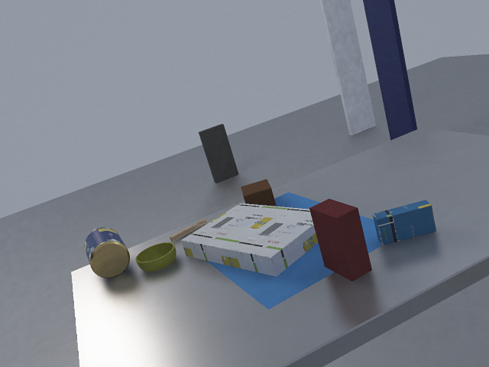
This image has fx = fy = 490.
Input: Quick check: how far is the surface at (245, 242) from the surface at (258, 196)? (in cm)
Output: 21.5 cm
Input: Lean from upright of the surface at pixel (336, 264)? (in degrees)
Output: 0°
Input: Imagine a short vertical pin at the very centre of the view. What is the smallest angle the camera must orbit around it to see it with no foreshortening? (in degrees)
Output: 17°
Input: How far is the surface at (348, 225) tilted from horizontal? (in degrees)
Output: 90°
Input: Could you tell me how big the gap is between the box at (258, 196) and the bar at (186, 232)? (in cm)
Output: 9.3 cm
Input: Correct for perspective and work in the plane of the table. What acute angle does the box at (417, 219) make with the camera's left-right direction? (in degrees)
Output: 0°
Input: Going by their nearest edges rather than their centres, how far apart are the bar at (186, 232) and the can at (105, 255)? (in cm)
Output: 9.4 cm
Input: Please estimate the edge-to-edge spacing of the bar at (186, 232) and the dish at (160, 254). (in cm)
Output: 4.9 cm
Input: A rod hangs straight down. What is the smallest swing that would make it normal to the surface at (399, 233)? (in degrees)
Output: 90°
